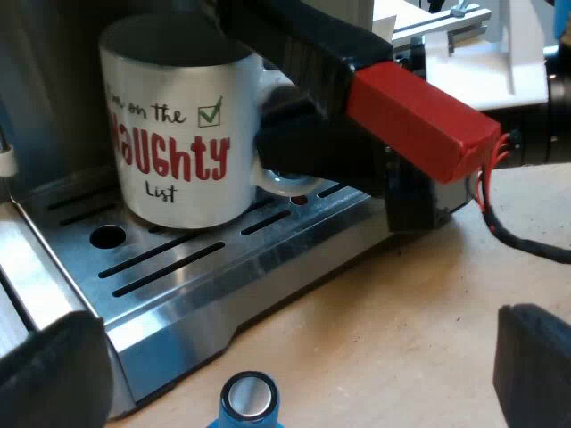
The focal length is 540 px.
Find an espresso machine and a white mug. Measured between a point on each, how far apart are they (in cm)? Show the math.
Espresso machine: pixel (171, 293), depth ~ 27.5 cm
White mug: pixel (187, 91), depth ~ 24.9 cm
Offset across the image ~ 9.7 cm
Depth offset = 27.5 - 24.9 = 2.6 cm
Distance = sqrt(offset across the image**2 + depth offset**2) = sqrt(9.7**2 + 2.6**2) = 10.0 cm
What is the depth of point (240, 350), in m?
0.321
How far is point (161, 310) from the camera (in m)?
0.268
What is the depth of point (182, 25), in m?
0.279
